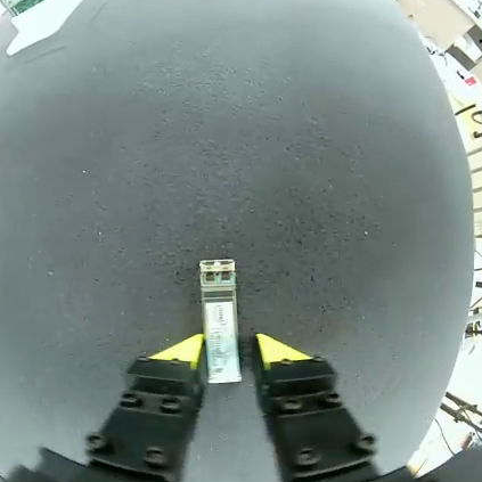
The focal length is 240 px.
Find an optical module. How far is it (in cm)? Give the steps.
Location: (221, 321)
Edge pixels: (203, 322), (237, 320)
Size in the image = √((237 − 203)² + (322 − 320)²) = 34 px
Physical size ≈ 1.5 cm
Depth = focal length × physical size / size in the image = 240 × 1.5 / 34 = 10.6 cm
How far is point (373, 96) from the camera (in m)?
0.113
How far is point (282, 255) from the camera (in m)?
0.105
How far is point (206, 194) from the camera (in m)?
0.105
